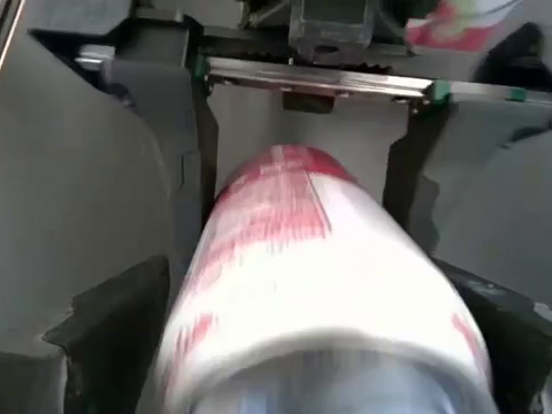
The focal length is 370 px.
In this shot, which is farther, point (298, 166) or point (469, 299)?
point (298, 166)

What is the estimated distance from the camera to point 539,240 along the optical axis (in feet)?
1.093

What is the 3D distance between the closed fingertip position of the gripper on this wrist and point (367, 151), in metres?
0.262

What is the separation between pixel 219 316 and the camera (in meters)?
0.067

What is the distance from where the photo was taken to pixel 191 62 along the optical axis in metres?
0.112

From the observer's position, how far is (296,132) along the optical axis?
0.352 m

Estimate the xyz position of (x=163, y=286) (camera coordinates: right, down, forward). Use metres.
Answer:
(-0.030, 0.022, 0.099)

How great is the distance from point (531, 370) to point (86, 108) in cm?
38.6

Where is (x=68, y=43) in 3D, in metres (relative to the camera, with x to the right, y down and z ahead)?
(-0.058, -0.046, 0.102)

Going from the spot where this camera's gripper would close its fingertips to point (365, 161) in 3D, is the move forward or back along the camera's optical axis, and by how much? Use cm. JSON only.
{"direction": "forward", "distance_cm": 23.6}

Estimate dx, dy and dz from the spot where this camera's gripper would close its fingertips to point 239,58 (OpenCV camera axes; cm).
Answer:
(-1.5, -6.7, 1.2)

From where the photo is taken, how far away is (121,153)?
1.112 feet

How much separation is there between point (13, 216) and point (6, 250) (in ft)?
0.098

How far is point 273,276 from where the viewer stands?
0.234ft

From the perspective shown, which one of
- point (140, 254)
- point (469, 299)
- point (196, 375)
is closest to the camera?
point (196, 375)

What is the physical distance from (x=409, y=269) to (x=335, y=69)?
0.260 ft

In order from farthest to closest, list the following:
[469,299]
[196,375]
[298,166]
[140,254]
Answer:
[140,254], [298,166], [469,299], [196,375]

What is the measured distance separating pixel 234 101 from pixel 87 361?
1.055ft

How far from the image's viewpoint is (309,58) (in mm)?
120

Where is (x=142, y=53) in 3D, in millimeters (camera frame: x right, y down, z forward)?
(-39, -45, 107)

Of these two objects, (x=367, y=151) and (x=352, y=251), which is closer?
(x=352, y=251)

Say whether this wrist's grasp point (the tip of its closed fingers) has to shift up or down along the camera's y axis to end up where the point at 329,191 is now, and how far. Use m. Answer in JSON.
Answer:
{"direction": "up", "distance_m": 0.023}

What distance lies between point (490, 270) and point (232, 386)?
0.320 metres

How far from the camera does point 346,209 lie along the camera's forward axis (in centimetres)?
9.0

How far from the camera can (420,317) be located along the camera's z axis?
6.5cm

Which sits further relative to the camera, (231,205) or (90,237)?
(90,237)
